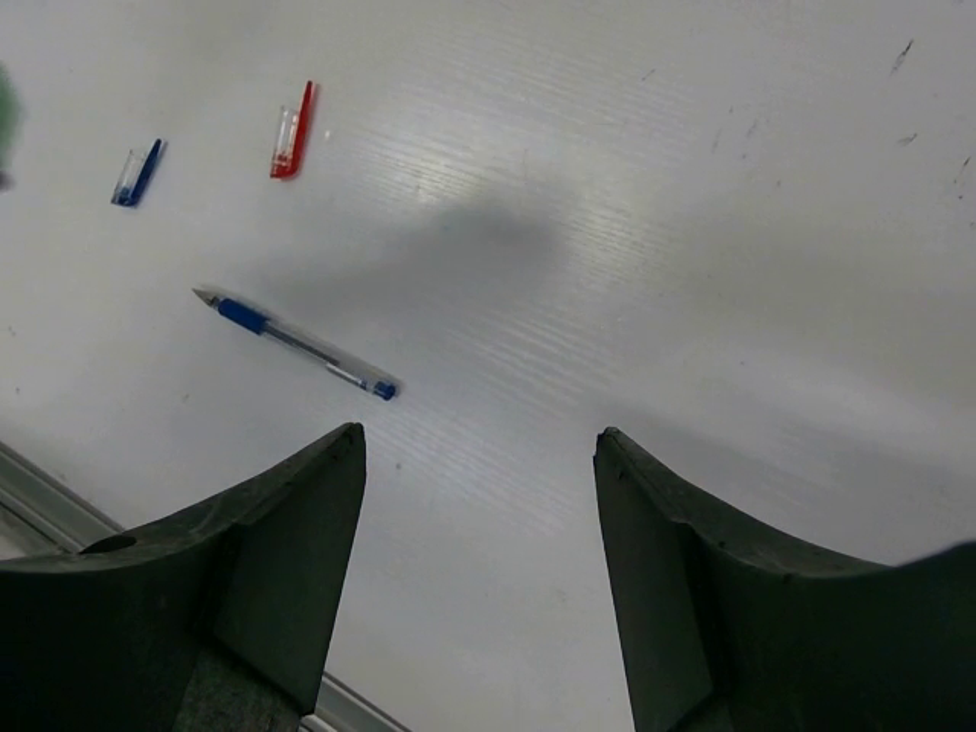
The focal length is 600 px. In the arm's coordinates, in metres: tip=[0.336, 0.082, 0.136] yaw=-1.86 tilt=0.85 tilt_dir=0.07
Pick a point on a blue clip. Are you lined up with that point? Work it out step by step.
Blue clip: pixel (141, 163)
Spot straight below the gripper: (591, 383)
Offset right in the picture ≈ -0.265 m
Offset up in the picture ≈ 0.115 m
Picture right, in the arm's axes = (cos(yaw), sin(yaw)) = (cos(-1.86), sin(-1.86)) = (-0.285, -0.958)
Picture up, in the arm's axes = (-sin(yaw), cos(yaw)) = (0.958, -0.285)
Move = offset right × picture right + offset up × picture up = -0.265 × (-0.285, -0.958) + 0.115 × (0.958, -0.285) = (0.186, 0.221) m
New position = tip + move = (0.336, 0.082) + (0.186, 0.221) = (0.522, 0.303) m
Length of the move = √(0.186² + 0.221²) = 0.289 m
Lined up (within 0.02 m)? 0.289 ≥ 0.02, so no
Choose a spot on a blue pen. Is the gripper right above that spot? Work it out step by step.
Blue pen: pixel (354, 372)
Spot straight below the gripper: (591, 383)
Offset right in the picture ≈ -0.122 m
Offset up in the picture ≈ -0.001 m
Picture right, in the arm's axes = (cos(yaw), sin(yaw)) = (cos(-1.86), sin(-1.86)) = (-0.285, -0.958)
Picture up, in the arm's axes = (-sin(yaw), cos(yaw)) = (0.958, -0.285)
Move = offset right × picture right + offset up × picture up = -0.122 × (-0.285, -0.958) + (-0.001) × (0.958, -0.285) = (0.034, 0.117) m
New position = tip + move = (0.336, 0.082) + (0.034, 0.117) = (0.370, 0.199) m
Length of the move = √(0.034² + 0.117²) = 0.122 m
Lined up (within 0.02 m)? 0.122 ≥ 0.02, so no
